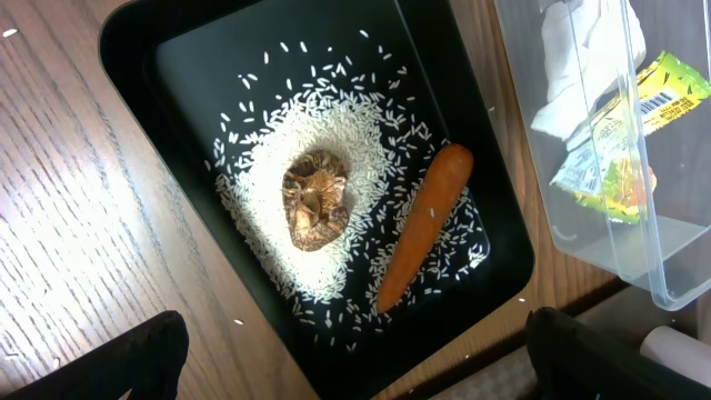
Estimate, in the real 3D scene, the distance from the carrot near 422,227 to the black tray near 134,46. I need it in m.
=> 0.205 metres.
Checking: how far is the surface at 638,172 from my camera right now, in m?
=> 0.218 metres.
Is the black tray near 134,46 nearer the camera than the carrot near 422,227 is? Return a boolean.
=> True
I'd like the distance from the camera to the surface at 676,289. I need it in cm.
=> 25.3 centimetres.
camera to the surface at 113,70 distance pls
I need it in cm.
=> 17.8 centimetres.
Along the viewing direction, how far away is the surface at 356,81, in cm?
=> 24.5 centimetres.
